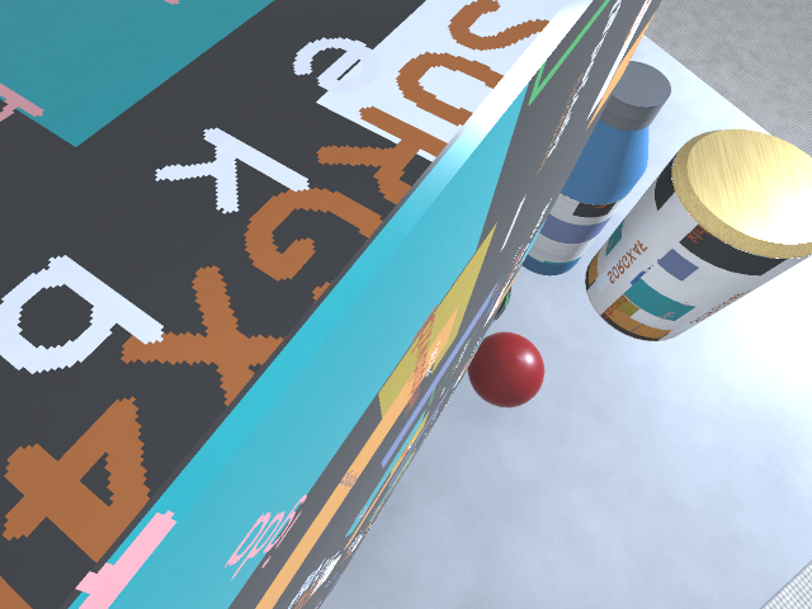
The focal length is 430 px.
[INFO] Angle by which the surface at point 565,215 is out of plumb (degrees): 0
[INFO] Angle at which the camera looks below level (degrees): 65
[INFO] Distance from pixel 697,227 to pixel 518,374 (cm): 10.6
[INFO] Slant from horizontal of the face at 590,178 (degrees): 65
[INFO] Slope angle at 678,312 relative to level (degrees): 90
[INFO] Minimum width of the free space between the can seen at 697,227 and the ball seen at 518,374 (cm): 6.0
